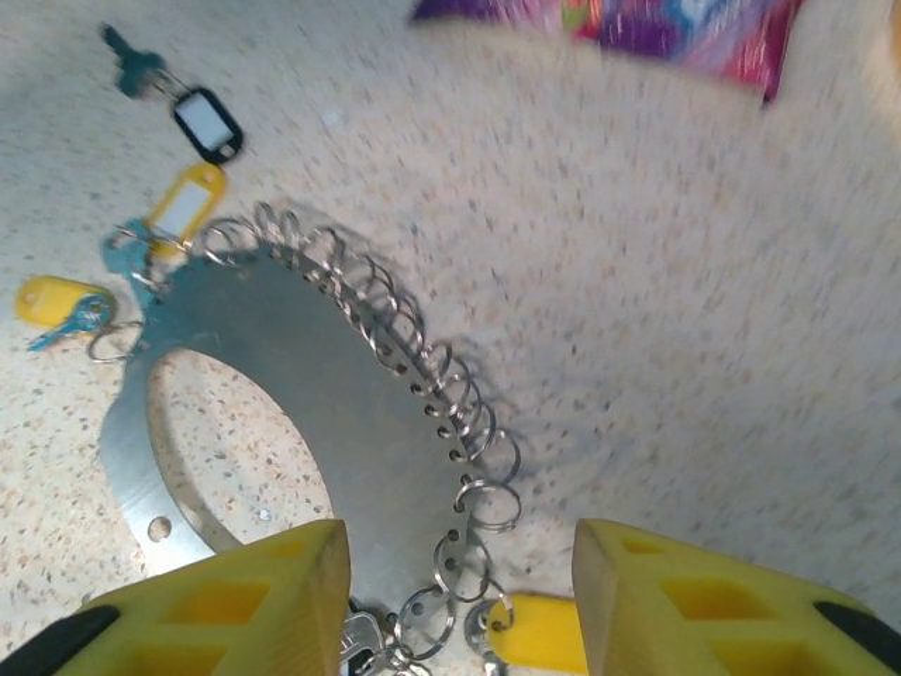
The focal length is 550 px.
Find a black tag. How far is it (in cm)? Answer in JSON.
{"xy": [209, 124], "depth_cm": 25.8}
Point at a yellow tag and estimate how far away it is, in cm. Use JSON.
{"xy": [542, 630], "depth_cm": 18.5}
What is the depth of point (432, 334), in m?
0.219
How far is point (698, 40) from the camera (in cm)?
21.6
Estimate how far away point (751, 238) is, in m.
0.213
